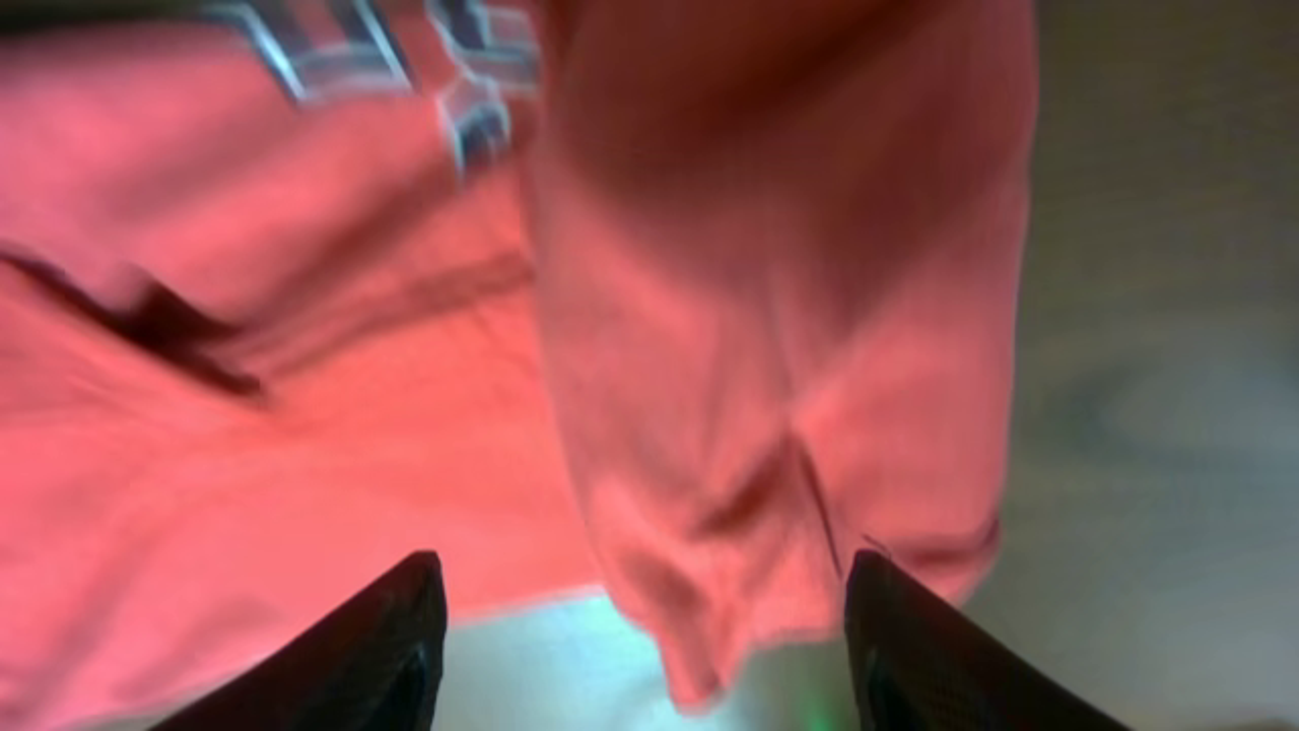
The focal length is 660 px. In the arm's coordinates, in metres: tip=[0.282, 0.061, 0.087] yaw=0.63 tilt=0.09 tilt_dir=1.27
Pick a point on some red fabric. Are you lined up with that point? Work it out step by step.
Red fabric: at (494, 382)
Where the gripper would land: (619, 364)
Offset right in the picture: about -0.034 m
Offset up in the picture: about -0.004 m
Picture right, in the arm's axes = (cos(yaw), sin(yaw)) = (cos(0.63), sin(0.63)) = (0.808, 0.589)
Picture up, in the arm's axes = (-sin(yaw), cos(yaw)) = (-0.589, 0.808)
Move = offset right * picture right + offset up * picture up = -0.034 * (0.808, 0.589) + (-0.004) * (-0.589, 0.808) = (-0.025, -0.023) m
Target = tip + move = (0.282, 0.061) + (-0.025, -0.023) = (0.257, 0.038) m
Length of the move = sqrt((-0.025)^2 + (-0.023)^2) = 0.034 m
Lined up (within 0.02 m)? 0.034 >= 0.02, so no
